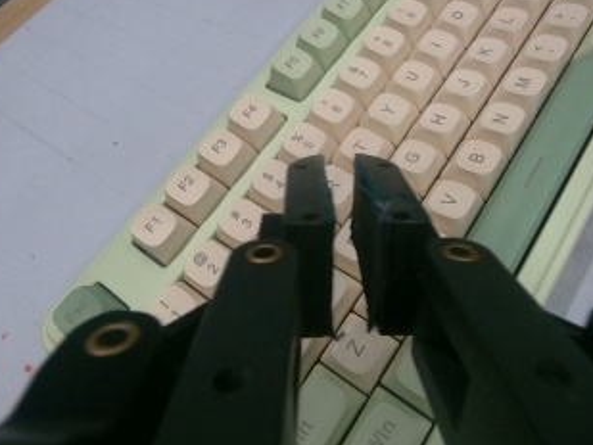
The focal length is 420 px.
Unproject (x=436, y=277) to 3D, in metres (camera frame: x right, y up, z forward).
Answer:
(0.025, -0.010, 0.072)

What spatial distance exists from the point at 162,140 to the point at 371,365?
6.54 inches

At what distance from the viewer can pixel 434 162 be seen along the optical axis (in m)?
0.14

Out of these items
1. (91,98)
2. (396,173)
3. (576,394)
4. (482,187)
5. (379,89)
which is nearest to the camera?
(576,394)

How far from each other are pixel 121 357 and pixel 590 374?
0.06 metres

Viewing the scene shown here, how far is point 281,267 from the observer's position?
74 mm

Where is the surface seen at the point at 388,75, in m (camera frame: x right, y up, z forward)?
(0.037, 0.059, 0.165)

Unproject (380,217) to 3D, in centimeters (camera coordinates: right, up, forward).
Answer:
(1.7, 0.1, 8.4)

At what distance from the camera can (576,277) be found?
141mm

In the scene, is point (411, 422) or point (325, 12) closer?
point (411, 422)

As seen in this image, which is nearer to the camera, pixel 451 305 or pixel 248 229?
pixel 451 305

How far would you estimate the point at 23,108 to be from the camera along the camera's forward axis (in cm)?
27.3

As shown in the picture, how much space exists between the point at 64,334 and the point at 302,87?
0.13 metres

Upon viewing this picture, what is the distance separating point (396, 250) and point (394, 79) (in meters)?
0.10

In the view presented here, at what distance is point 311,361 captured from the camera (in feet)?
0.41

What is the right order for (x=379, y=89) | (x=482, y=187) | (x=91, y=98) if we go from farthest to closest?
(x=91, y=98)
(x=379, y=89)
(x=482, y=187)

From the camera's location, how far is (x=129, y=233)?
16.3 centimetres

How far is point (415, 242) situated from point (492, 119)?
0.287 ft

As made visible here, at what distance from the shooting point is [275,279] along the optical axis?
7.1 centimetres

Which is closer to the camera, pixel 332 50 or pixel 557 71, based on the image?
pixel 557 71

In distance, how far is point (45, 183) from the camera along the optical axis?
0.771 ft

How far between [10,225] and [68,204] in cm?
3.4

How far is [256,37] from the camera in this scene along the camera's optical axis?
0.25m
